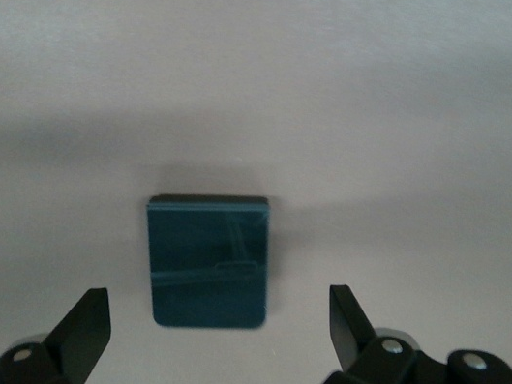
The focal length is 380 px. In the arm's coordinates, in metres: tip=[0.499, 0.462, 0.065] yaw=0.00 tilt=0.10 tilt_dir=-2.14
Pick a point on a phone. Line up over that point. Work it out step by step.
Phone: pixel (209, 261)
Going straight down, the gripper lands at: (229, 243)
Offset right in the image ≈ -0.011 m
Offset up in the image ≈ -0.011 m
Image right, in the arm's axes = (cos(yaw), sin(yaw)) = (cos(0.00), sin(0.00)) = (1.000, 0.000)
Image up, in the arm's axes = (-sin(yaw), cos(yaw)) = (0.000, 1.000)
Move = offset right · image right + offset up · image up = -0.011 · (1.000, 0.000) + (-0.011) · (0.000, 1.000) = (-0.011, -0.011) m
New position = tip + move = (0.499, 0.462) + (-0.011, -0.011) = (0.488, 0.451) m
Distance to move = √((-0.011)² + (-0.011)²) = 0.016 m
Lined up before moving (within 0.02 m)? 0.016 < 0.02, so yes
